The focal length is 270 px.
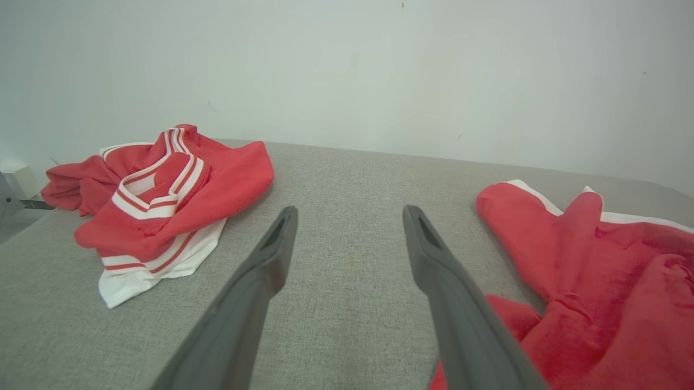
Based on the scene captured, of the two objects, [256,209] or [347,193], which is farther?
[347,193]

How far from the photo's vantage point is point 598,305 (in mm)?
193

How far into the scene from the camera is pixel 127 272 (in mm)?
200

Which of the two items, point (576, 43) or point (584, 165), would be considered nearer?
point (576, 43)

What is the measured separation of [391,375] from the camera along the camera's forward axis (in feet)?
0.553

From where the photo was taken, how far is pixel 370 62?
1.771 feet

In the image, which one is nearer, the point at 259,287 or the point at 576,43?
the point at 259,287

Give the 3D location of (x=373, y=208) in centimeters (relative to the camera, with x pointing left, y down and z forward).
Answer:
(-3.1, 0.3, 29.7)

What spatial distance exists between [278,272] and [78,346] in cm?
19.4

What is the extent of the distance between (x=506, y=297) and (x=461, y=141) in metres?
0.488

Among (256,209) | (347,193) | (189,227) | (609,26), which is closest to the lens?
(189,227)

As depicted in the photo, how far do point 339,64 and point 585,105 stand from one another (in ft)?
1.860

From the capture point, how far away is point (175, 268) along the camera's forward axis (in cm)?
20.8

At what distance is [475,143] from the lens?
0.623 metres

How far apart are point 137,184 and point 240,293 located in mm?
258

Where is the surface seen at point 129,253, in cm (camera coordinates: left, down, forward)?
(15.9, 3.5, 18.6)

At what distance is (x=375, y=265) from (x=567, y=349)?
148 mm

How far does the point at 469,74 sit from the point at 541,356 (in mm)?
557

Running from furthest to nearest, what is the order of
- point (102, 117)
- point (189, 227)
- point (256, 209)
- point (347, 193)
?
point (102, 117), point (347, 193), point (256, 209), point (189, 227)

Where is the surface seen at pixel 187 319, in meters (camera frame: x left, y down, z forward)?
(0.115, 0.082, 0.185)

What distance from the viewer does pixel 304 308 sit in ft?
0.649

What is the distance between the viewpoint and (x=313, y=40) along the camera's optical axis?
0.522 meters

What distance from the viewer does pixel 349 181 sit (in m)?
0.346
